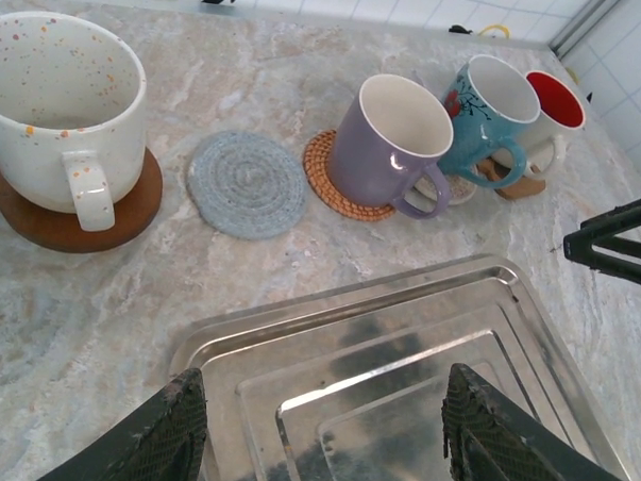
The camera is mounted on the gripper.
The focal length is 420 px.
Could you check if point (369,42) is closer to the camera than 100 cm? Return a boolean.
true
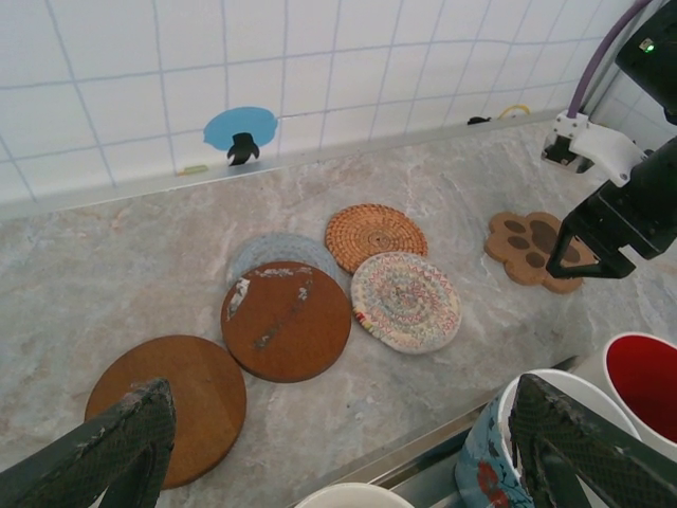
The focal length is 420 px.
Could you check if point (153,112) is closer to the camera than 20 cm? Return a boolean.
false
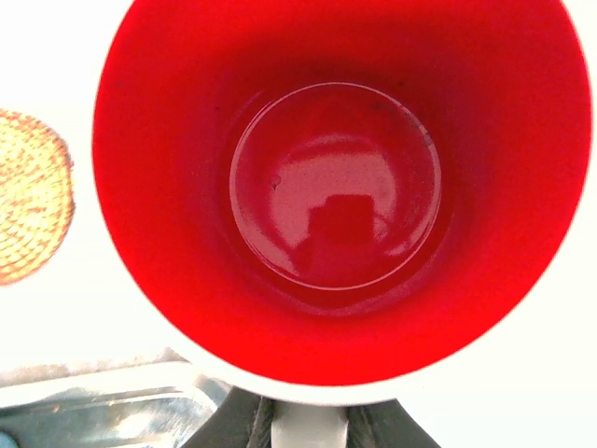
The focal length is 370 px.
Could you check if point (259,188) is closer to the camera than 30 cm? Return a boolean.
true
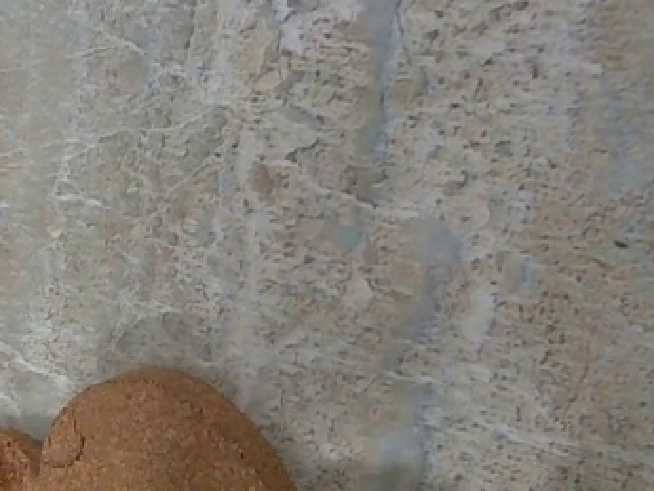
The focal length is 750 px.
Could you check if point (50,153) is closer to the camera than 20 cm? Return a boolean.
true
